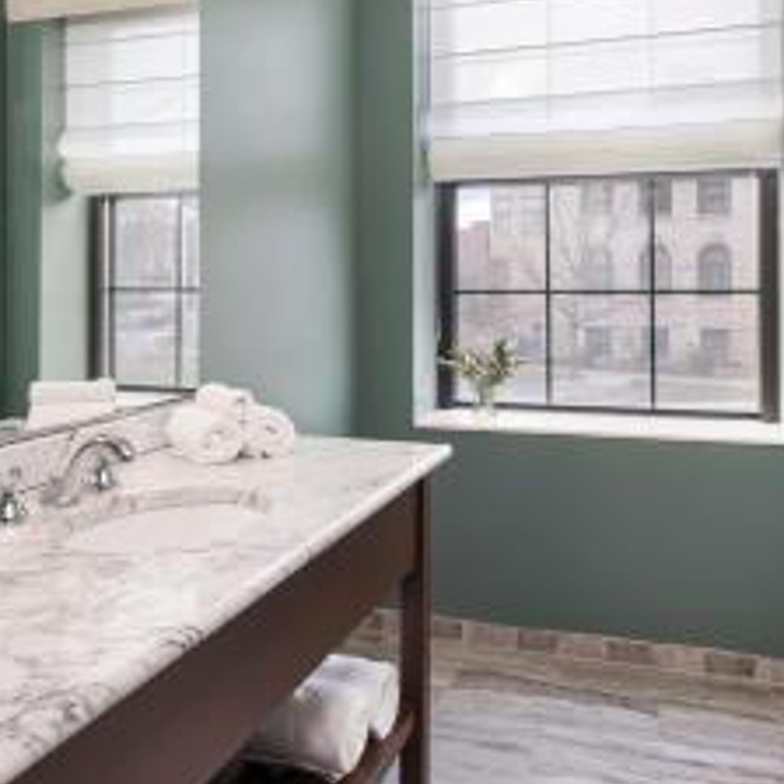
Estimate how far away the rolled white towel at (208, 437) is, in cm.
178.5
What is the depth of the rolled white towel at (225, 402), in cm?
184.7
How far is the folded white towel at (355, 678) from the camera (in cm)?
176.4
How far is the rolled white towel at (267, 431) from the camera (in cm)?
182.8
